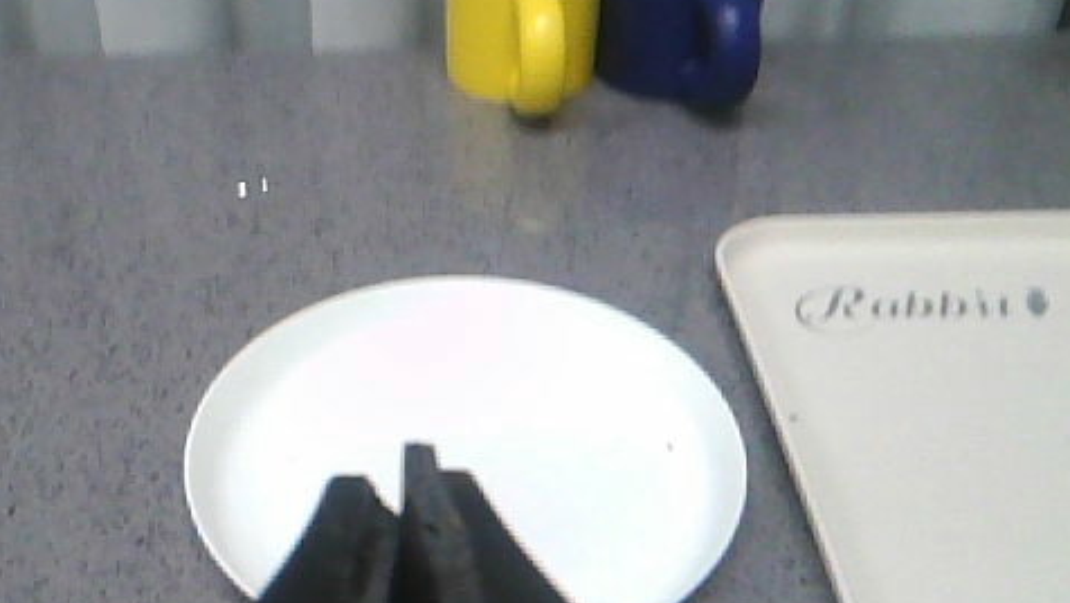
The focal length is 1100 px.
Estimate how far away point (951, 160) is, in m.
0.55
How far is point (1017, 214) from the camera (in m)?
0.48
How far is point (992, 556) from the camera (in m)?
0.34
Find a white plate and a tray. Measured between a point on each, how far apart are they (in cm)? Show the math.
White plate: at (596, 435), depth ≈ 40.0 cm
Tray: at (929, 349), depth ≈ 42.5 cm
Offset across the image ≈ 13.5 cm
Depth offset = 42.5 - 40.0 = 2.5 cm
Total distance = √(offset across the image² + depth offset²) = √(13.5² + 2.5²) = 13.7 cm
